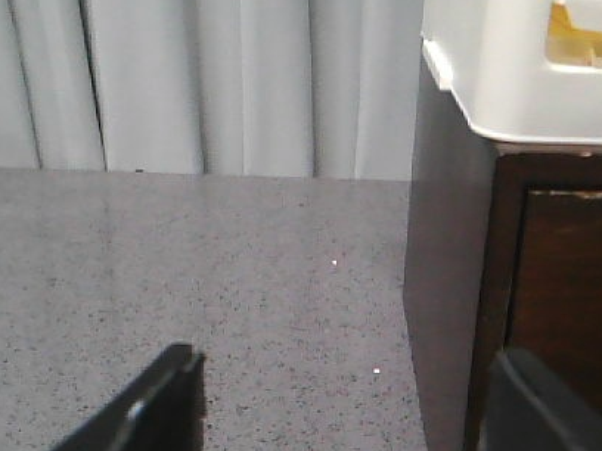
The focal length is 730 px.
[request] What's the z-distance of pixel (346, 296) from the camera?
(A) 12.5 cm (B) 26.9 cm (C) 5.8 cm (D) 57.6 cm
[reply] D
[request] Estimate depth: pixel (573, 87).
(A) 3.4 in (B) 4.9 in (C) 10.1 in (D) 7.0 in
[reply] C
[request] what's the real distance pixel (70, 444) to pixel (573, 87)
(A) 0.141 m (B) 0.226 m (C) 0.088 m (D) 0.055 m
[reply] B
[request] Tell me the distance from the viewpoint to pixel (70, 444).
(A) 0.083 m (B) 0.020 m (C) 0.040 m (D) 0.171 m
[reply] A
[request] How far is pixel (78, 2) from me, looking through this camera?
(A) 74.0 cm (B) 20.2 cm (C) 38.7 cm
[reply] A
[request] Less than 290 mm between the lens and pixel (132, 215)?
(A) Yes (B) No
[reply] B
